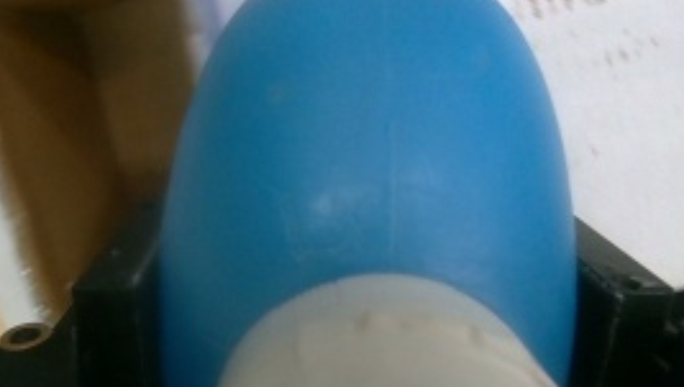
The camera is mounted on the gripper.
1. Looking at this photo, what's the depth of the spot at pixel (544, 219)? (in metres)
0.08 metres
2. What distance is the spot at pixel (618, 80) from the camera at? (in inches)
16 inches
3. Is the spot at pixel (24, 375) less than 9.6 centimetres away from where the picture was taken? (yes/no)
yes
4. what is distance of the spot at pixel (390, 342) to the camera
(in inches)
2 inches
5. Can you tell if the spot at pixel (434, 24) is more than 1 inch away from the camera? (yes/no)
yes
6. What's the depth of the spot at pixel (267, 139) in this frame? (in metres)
0.07 metres
